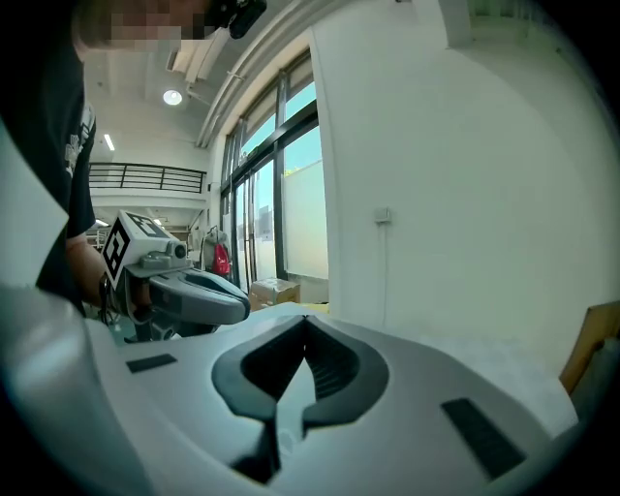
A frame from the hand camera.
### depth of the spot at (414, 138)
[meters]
From the lens, the spot at (414, 138) is about 0.558 meters away.

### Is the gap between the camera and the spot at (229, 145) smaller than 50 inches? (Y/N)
N

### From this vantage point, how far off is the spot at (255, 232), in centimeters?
From where the picture was taken, the spot at (255, 232) is about 220.1 centimeters away.

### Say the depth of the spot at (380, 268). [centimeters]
The distance between the lens and the spot at (380, 268) is 73.9 centimeters.

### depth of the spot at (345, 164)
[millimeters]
In this image, the depth of the spot at (345, 164) is roughly 838 millimeters.

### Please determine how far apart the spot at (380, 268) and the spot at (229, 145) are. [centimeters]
distance from the spot at (380, 268) to the spot at (229, 145) is roughly 431.0 centimeters

